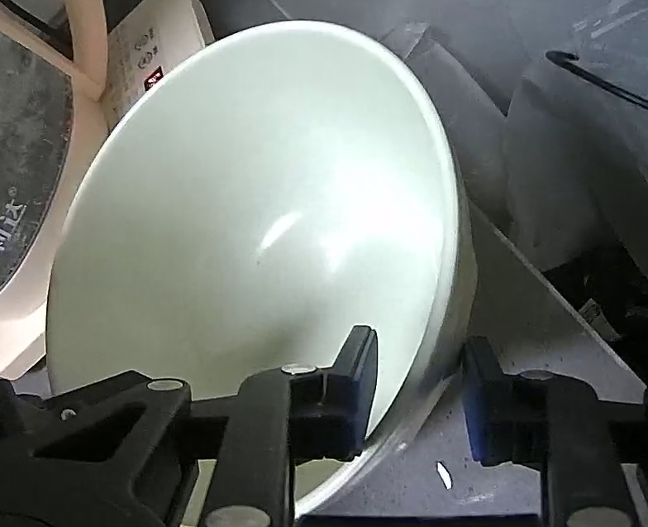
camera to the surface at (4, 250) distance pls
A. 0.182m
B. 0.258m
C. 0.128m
B. 0.258m
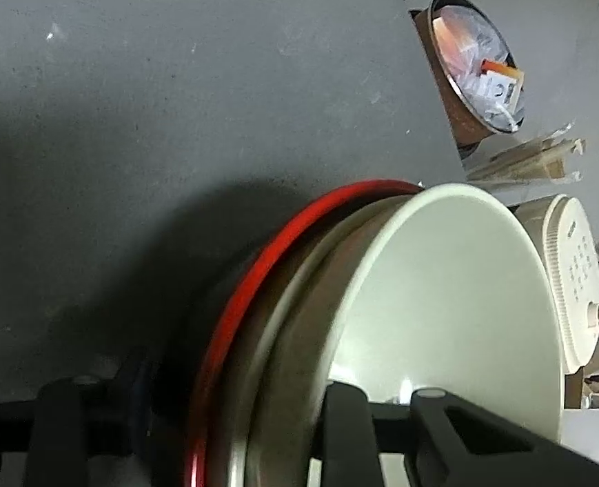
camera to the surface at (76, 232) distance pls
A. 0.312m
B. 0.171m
B. 0.171m
